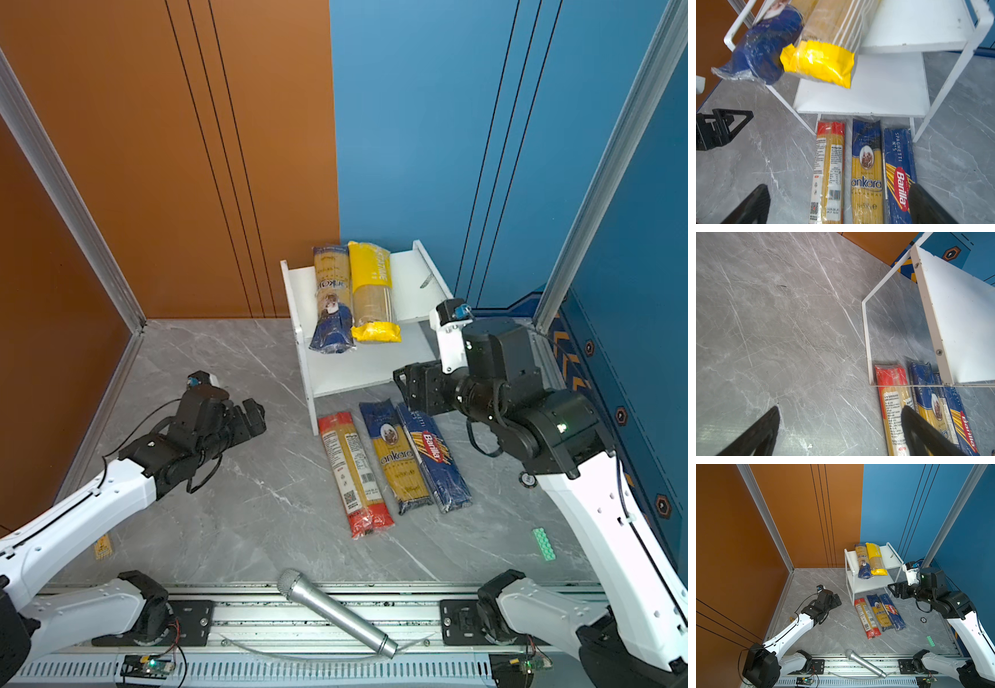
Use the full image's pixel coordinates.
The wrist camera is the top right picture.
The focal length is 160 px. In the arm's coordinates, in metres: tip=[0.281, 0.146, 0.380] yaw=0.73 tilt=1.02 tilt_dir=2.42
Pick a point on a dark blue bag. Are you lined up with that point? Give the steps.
Dark blue bag: at (898, 148)
Where the gripper would land if lowered vertically: (869, 204)
Error right in the image ~ 0.082 m
Error up in the image ~ 0.114 m
Image right, in the arm's axes = (cos(yaw), sin(yaw)) = (cos(0.73), sin(0.73)) = (0.745, 0.667)
Image up, in the arm's axes = (-sin(yaw), cos(yaw)) = (-0.667, 0.745)
Move = error right * image right + error up * image up = 0.082 * (0.745, 0.667) + 0.114 * (-0.667, 0.745) = (-0.015, 0.140) m
Goal = tip + move = (0.281, 0.146) + (-0.015, 0.140) = (0.266, 0.286) m
Length of the move = sqrt((-0.015)**2 + 0.140**2) = 0.141 m
Lined up (within 0.02 m)? 0.141 >= 0.02, so no
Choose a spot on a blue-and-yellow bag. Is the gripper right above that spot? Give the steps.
Blue-and-yellow bag: at (867, 184)
Where the gripper would land if lowered vertically: (869, 204)
Error right in the image ~ -0.004 m
Error up in the image ~ 0.039 m
Image right, in the arm's axes = (cos(yaw), sin(yaw)) = (cos(0.73), sin(0.73)) = (0.745, 0.667)
Image up, in the arm's axes = (-sin(yaw), cos(yaw)) = (-0.667, 0.745)
Move = error right * image right + error up * image up = -0.004 * (0.745, 0.667) + 0.039 * (-0.667, 0.745) = (-0.029, 0.026) m
Goal = tip + move = (0.281, 0.146) + (-0.029, 0.026) = (0.252, 0.172) m
Length of the move = sqrt((-0.029)**2 + 0.026**2) = 0.039 m
Lined up (within 0.02 m)? 0.039 >= 0.02, so no
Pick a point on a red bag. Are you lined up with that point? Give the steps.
Red bag: at (830, 171)
Where the gripper would land if lowered vertically: (869, 204)
Error right in the image ~ -0.096 m
Error up in the image ~ 0.068 m
Image right, in the arm's axes = (cos(yaw), sin(yaw)) = (cos(0.73), sin(0.73)) = (0.745, 0.667)
Image up, in the arm's axes = (-sin(yaw), cos(yaw)) = (-0.667, 0.745)
Move = error right * image right + error up * image up = -0.096 * (0.745, 0.667) + 0.068 * (-0.667, 0.745) = (-0.117, -0.013) m
Goal = tip + move = (0.281, 0.146) + (-0.117, -0.013) = (0.164, 0.133) m
Length of the move = sqrt((-0.117)**2 + (-0.013)**2) = 0.118 m
Lined up (within 0.02 m)? 0.118 >= 0.02, so no
